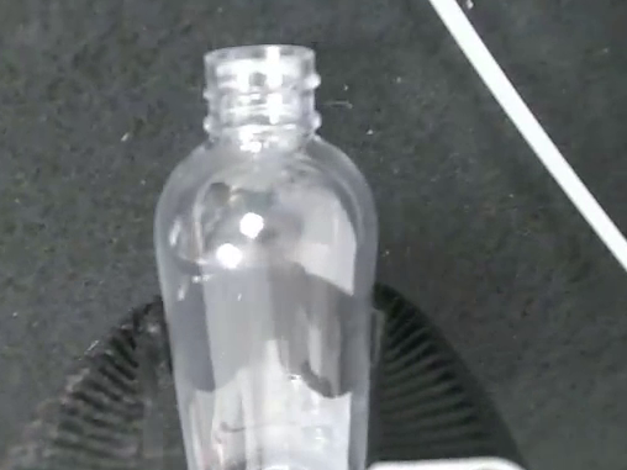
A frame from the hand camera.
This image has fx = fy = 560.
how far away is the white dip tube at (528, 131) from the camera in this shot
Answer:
12.3 cm.
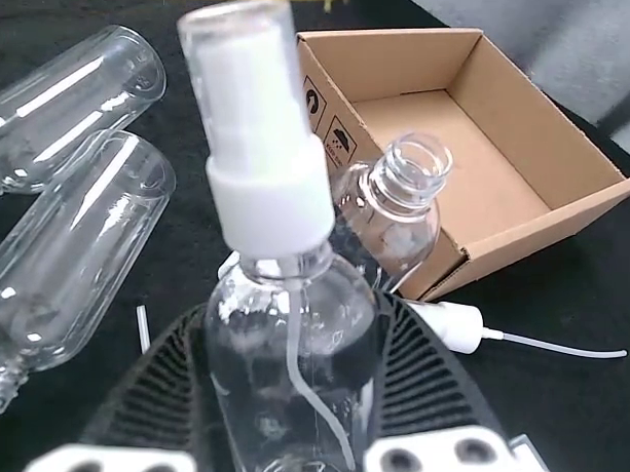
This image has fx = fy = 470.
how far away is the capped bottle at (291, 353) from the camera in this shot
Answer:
10.0 cm.
